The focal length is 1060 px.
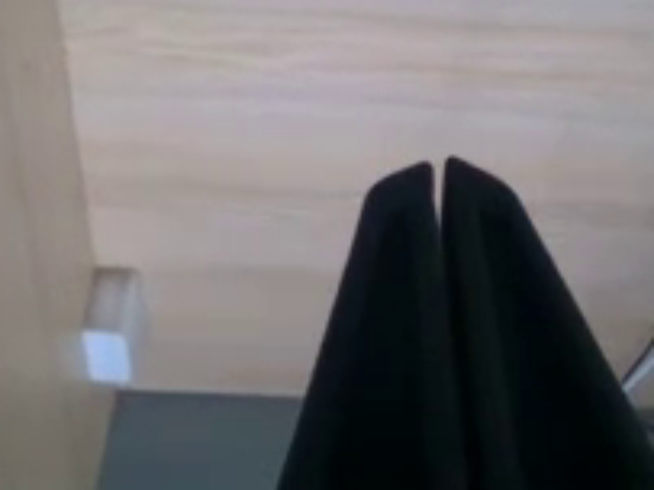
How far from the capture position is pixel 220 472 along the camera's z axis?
108.8cm

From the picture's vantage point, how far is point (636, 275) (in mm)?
1038

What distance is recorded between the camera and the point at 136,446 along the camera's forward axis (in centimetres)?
109.9

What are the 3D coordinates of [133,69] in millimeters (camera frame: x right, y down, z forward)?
(-158, -137, 852)

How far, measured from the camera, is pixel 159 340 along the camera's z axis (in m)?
1.09

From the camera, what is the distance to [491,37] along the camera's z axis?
84.0cm

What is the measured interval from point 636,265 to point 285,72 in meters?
0.41

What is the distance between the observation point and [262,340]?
3.604 feet

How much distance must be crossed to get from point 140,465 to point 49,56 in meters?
0.47

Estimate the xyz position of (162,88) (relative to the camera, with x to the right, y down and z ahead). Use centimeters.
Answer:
(-13.7, -12.4, 86.7)

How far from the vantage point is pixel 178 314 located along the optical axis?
3.505 ft

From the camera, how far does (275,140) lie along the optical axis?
2.990 ft

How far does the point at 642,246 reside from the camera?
1.01 metres

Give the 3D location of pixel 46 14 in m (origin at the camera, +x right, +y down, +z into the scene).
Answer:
(-0.205, -0.164, 0.774)
